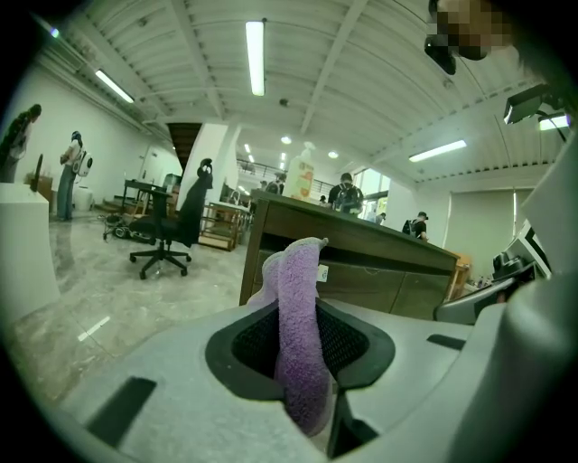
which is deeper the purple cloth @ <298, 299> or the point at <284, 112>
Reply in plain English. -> The point at <284, 112> is further away.
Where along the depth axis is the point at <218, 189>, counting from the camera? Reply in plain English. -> I'd say 9 ft.
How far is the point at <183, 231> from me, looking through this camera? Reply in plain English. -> Somewhere near 3 ft.
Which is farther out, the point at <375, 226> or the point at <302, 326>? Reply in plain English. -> The point at <375, 226>, by depth.
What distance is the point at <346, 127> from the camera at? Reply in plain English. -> Depth: 8 ft.
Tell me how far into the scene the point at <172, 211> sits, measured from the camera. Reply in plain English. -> Roughly 8 ft.
